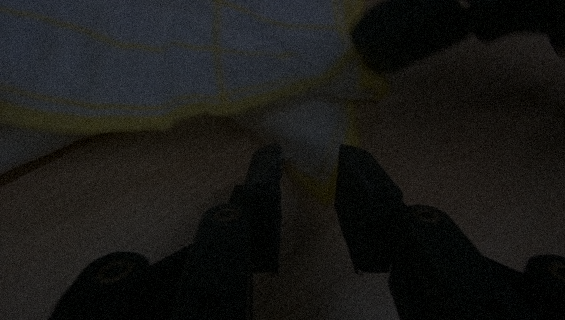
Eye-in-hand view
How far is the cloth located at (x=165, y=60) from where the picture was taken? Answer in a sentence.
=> From the lens, the cloth located at (x=165, y=60) is about 128 mm away.
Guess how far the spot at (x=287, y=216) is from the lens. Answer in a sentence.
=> From the lens, the spot at (x=287, y=216) is about 124 mm away.
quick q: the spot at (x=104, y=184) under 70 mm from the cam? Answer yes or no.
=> No
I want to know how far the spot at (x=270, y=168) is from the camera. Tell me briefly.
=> The spot at (x=270, y=168) sits 85 mm from the camera.
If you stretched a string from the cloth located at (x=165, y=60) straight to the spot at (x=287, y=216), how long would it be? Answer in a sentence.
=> The spot at (x=287, y=216) lies at a distance from the cloth located at (x=165, y=60) of about 87 mm.
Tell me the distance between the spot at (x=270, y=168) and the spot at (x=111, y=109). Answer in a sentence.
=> The spot at (x=270, y=168) and the spot at (x=111, y=109) sit about 74 mm from each other.
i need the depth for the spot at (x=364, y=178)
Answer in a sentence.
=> The camera is separated from the spot at (x=364, y=178) by 76 mm.
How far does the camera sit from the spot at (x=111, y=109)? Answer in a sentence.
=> The spot at (x=111, y=109) appears at a camera distance of 114 mm.
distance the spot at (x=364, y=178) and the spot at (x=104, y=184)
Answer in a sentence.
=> The real-world distance between the spot at (x=364, y=178) and the spot at (x=104, y=184) is approximately 110 mm.
